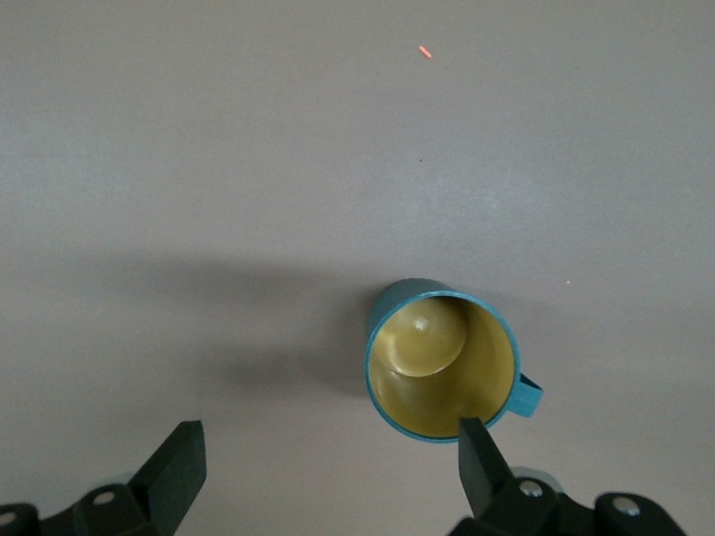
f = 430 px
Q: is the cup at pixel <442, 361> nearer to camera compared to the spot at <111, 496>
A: no
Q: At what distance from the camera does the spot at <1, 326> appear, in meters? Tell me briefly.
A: In this image, the depth of the spot at <1, 326> is roughly 0.313 meters.
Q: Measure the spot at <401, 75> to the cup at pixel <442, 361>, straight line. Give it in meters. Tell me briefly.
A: The straight-line distance between the spot at <401, 75> and the cup at pixel <442, 361> is 0.202 meters.
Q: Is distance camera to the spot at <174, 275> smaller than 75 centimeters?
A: yes
